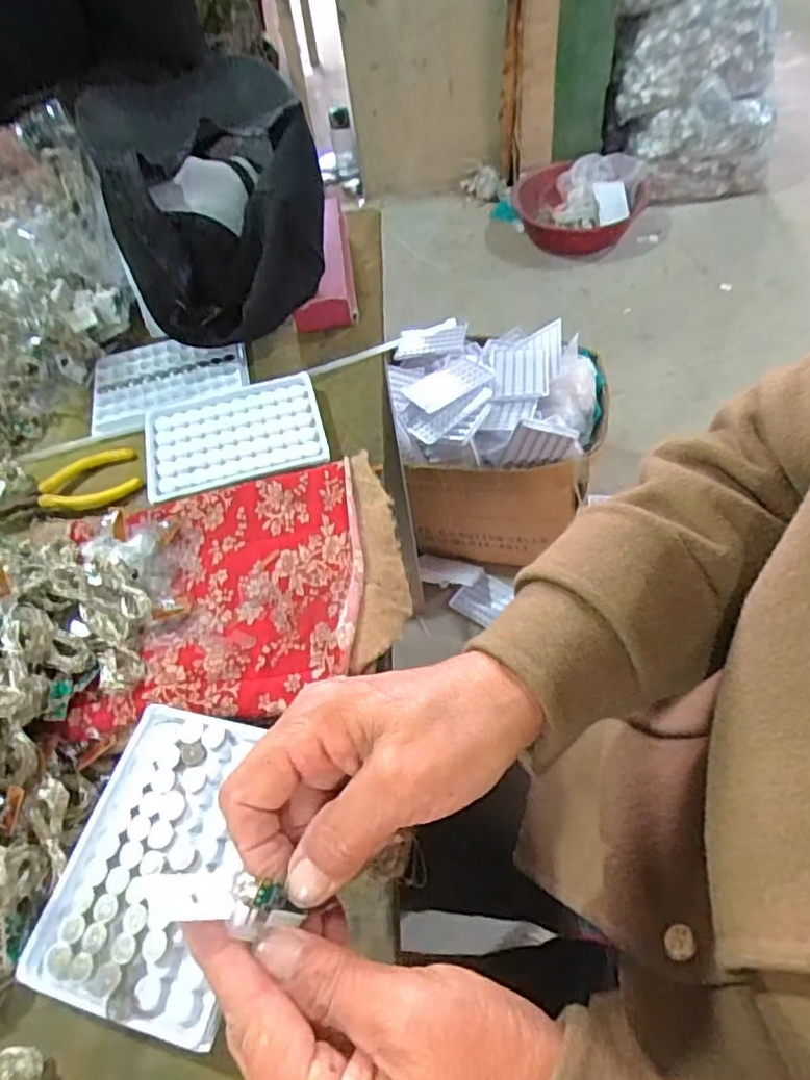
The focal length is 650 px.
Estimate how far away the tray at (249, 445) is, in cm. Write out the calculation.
Endpoints: (145, 459), (321, 416)
True size ~ 13.5 cm
Apparent size = sqrt((321 - 145)**2 + (459 - 416)**2) = 181 px
Distance = focal length * true size / apparent size = 650 * 13.5 / 181 = 48.5 cm
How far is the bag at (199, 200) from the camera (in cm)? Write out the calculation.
Endpoints: (168, 76), (257, 341)
True size ~ 24.1 cm
Apparent size = sqrt((257 - 168)**2 + (341 - 76)**2) = 280 px
Distance = focal length * true size / apparent size = 650 * 24.1 / 280 = 55.9 cm
